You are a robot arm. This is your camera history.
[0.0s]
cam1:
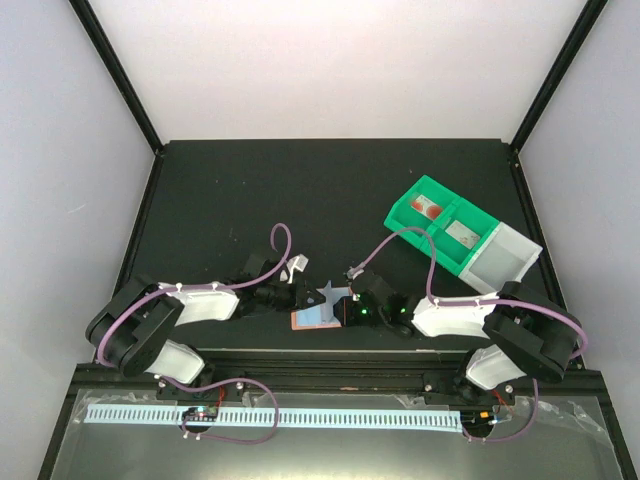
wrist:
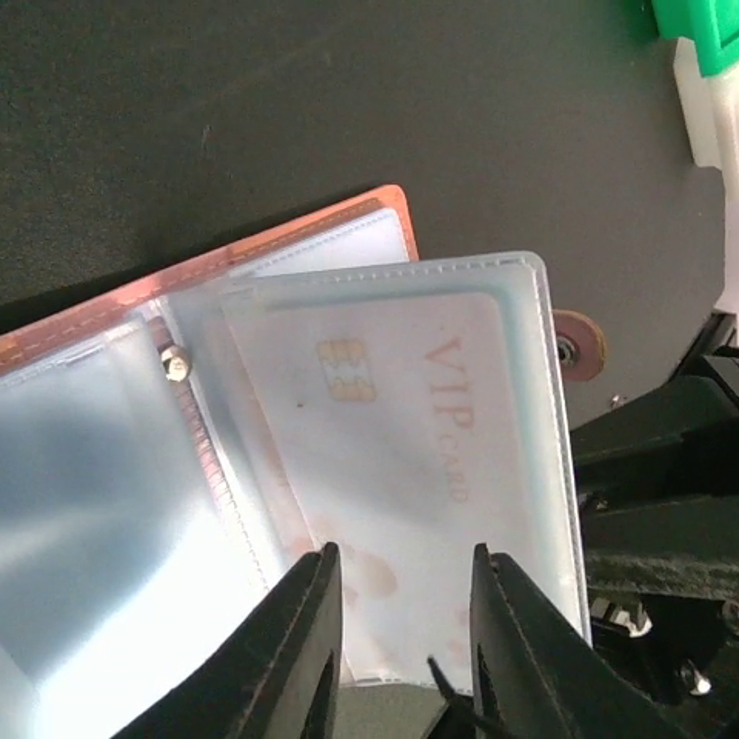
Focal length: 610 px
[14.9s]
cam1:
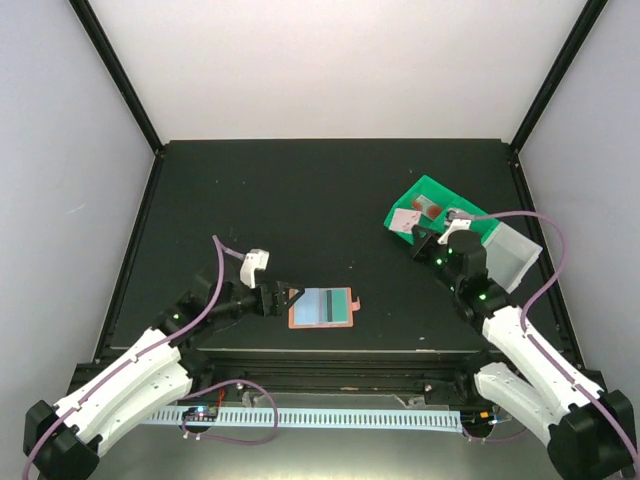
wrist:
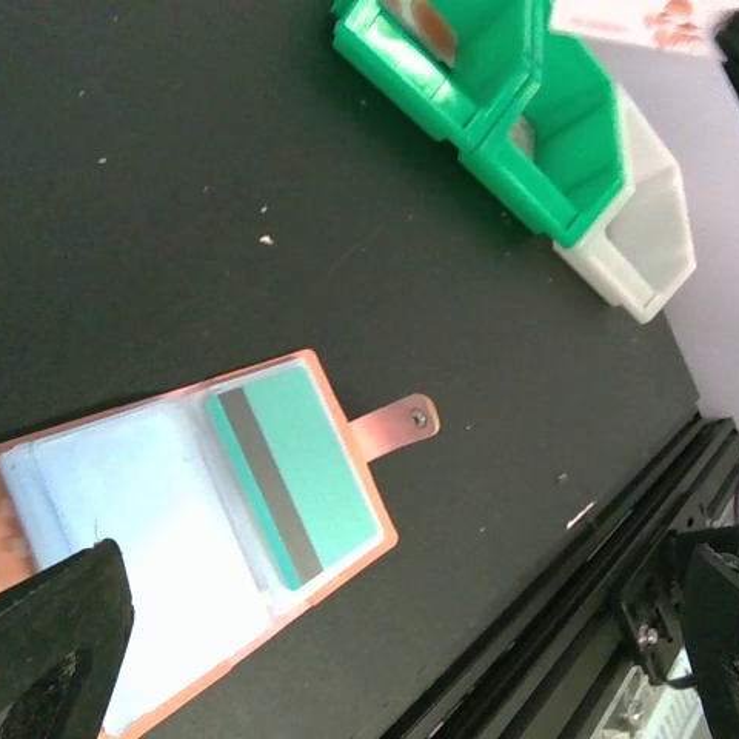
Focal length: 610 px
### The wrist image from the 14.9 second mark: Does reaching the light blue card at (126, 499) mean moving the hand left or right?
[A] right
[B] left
B

